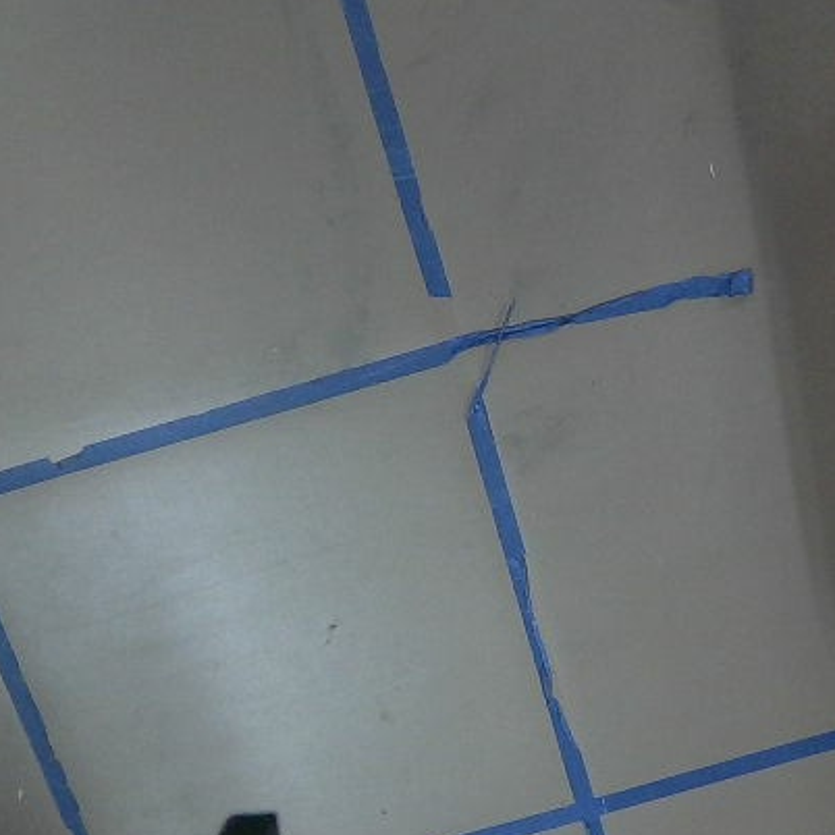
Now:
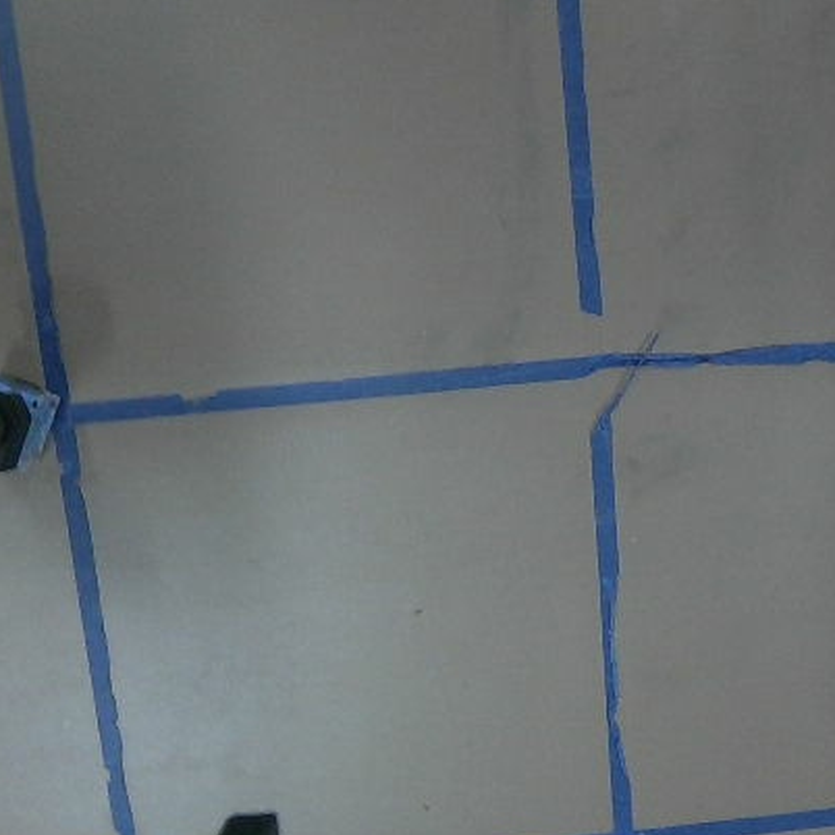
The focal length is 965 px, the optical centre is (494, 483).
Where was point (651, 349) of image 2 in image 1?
[508, 321]
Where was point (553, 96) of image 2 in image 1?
[352, 81]
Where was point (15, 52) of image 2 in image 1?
out of view
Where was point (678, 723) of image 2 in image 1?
[616, 687]
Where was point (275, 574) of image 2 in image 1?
[183, 615]
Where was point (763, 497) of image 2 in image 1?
[656, 448]
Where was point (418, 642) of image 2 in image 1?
[339, 656]
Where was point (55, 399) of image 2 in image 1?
out of view
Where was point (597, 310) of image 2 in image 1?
[444, 292]
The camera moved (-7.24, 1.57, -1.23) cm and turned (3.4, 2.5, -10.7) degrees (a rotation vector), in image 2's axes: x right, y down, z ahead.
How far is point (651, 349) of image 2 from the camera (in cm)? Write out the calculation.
Same point in image 1: (508, 321)
Lens distortion: small
With the camera's turn undone = (508, 321) rotated by (-3.4, -2.5, 10.7) degrees = (490, 381)
Parallax in x = 490 - 651 = -161 px
Pixels from centre = 490 - 494 = -4 px
Depth = (focal length · move right - pixels from centre · move ahead) / parallax = (965 · (-7.24) - (-4) · (-1.23)) / (-161) = (-6986.6 - 4.92) / (-161) = -6991.52 / (-161) = 43.4 cm
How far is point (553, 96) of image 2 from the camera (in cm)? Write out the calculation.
Same point in image 1: (352, 81)
Lens distortion: small
With the camera's turn undone = (352, 81) rotated by (-3.4, -2.5, 10.7) degrees = (383, 122)
Parallax in x = 383 - 553 = -170 px
Pixels from centre = 383 - 494 = -111 px
Depth = (focal length · move right - pixels from centre · move ahead) / parallax = (965 · (-7.24) - (-111) · (-1.23)) / (-170) = (-6986.6 - 136.53) / (-170) = -7123.13 / (-170) = 41.9 cm
